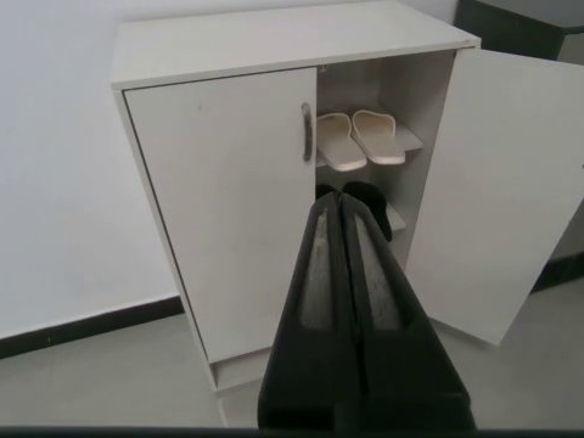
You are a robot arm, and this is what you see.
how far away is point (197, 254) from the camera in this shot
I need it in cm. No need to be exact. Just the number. 62
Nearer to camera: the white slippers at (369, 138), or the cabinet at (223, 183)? cabinet
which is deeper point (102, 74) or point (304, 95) point (102, 74)
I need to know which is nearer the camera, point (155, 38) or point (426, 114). point (155, 38)
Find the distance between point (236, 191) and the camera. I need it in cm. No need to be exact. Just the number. 57
